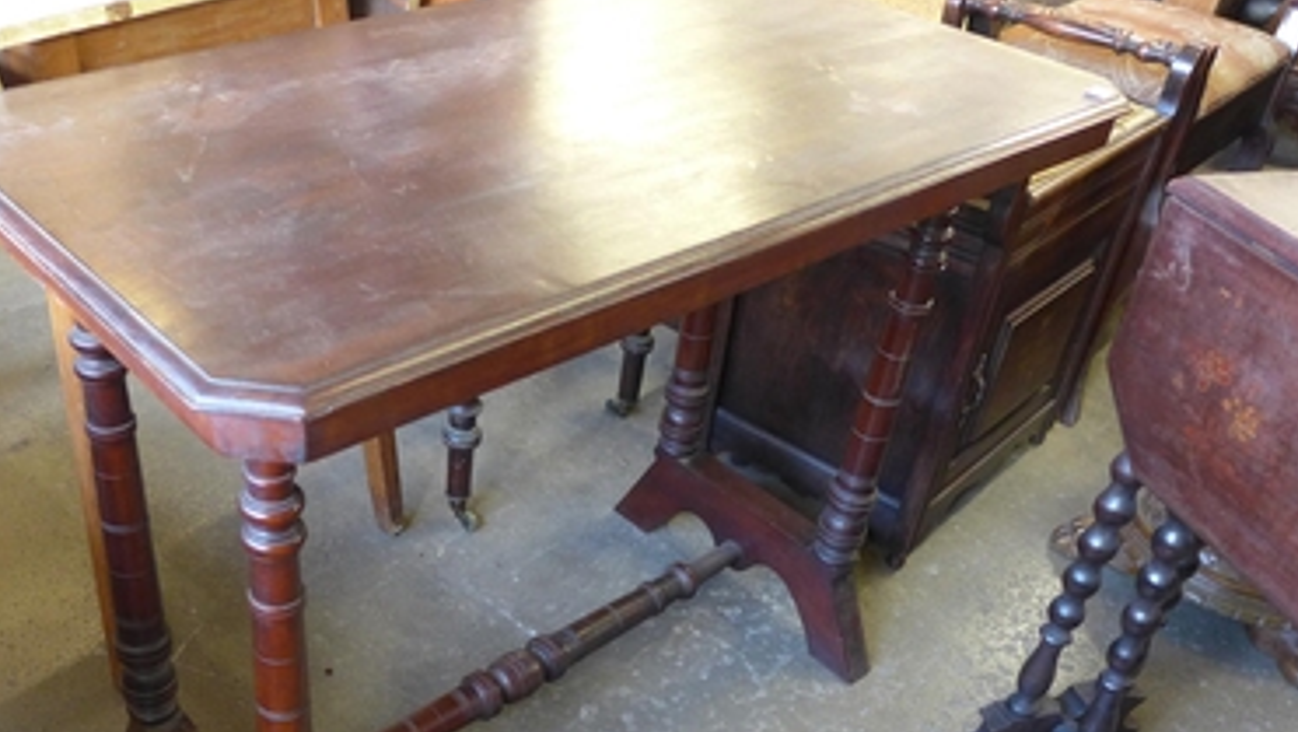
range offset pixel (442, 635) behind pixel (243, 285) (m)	0.75
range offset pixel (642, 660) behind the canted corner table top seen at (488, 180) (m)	0.61
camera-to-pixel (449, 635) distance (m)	1.91
